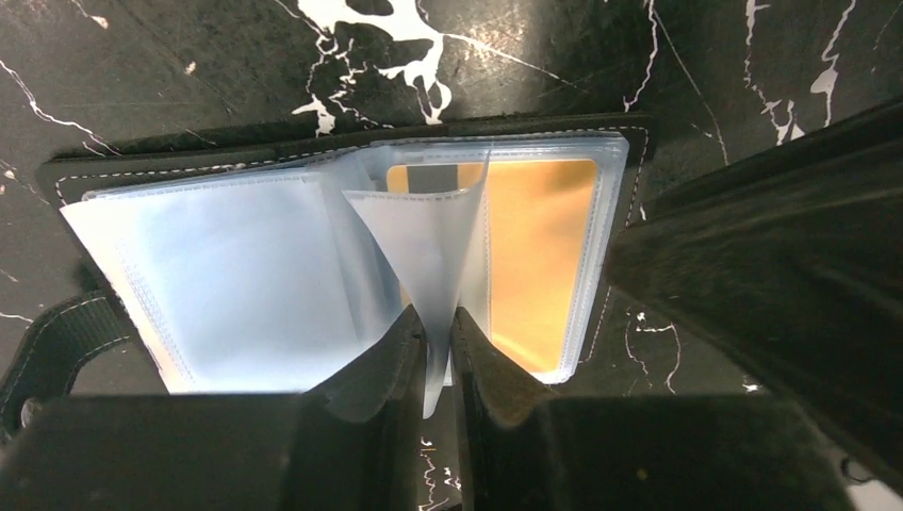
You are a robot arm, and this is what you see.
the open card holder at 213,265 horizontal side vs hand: Left.
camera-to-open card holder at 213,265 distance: 128mm.
